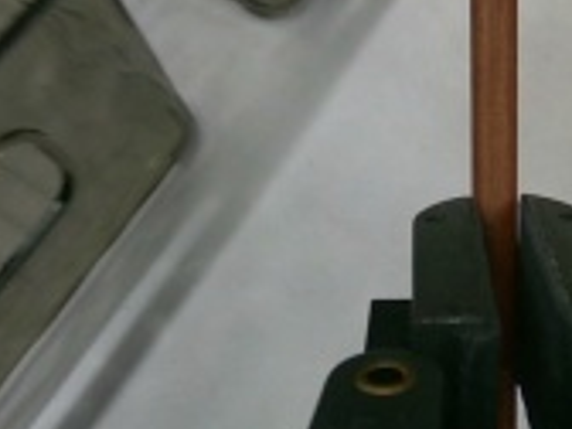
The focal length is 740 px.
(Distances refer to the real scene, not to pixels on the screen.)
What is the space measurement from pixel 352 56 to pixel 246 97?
1.26 inches

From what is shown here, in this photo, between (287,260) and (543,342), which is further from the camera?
(287,260)

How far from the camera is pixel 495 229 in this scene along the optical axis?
0.290 feet

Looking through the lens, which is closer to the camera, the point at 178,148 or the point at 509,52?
the point at 509,52

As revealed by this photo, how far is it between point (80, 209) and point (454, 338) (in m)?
0.129

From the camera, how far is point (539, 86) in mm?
198

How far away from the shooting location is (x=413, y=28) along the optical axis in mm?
211

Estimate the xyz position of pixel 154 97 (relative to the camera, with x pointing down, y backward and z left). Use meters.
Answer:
(-0.028, -0.185, 0.030)

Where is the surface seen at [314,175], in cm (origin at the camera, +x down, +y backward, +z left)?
(-1.1, -20.2, -0.9)

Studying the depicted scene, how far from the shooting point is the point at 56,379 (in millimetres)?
195

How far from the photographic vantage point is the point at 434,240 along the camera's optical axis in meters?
0.086

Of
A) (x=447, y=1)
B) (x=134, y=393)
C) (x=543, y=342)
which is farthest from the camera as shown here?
(x=447, y=1)

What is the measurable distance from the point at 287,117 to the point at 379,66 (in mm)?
30

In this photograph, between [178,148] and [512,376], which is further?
[178,148]

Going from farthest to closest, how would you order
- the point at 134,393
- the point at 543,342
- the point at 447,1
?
1. the point at 447,1
2. the point at 134,393
3. the point at 543,342

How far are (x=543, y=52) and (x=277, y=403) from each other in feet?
0.394

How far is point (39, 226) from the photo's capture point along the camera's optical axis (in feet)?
0.566

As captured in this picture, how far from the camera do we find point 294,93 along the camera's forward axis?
211mm

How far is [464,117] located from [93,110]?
95mm

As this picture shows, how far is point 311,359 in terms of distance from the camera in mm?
186

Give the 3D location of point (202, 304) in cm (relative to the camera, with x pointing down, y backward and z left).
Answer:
(2.3, -19.5, 2.0)

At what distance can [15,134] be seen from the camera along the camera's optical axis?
15.1cm

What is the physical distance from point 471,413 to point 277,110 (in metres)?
0.148
